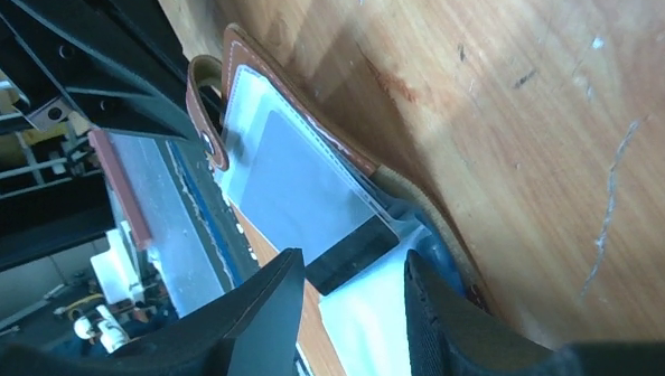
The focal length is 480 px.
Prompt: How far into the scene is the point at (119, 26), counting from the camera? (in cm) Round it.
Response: 19

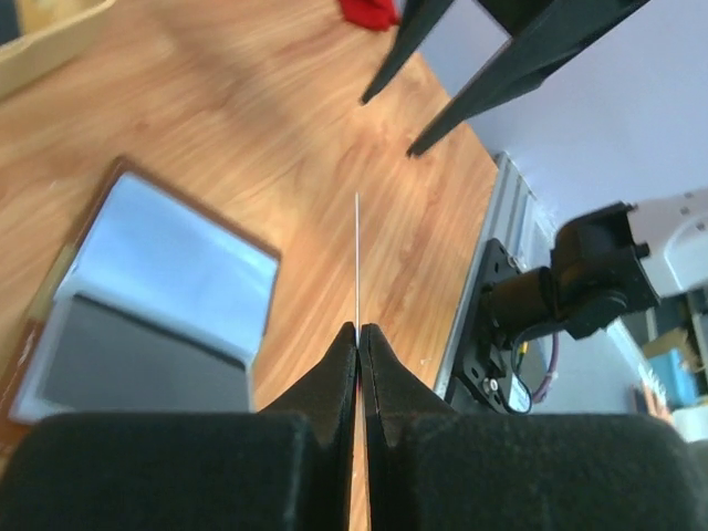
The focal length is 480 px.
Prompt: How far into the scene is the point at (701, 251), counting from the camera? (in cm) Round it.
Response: 33

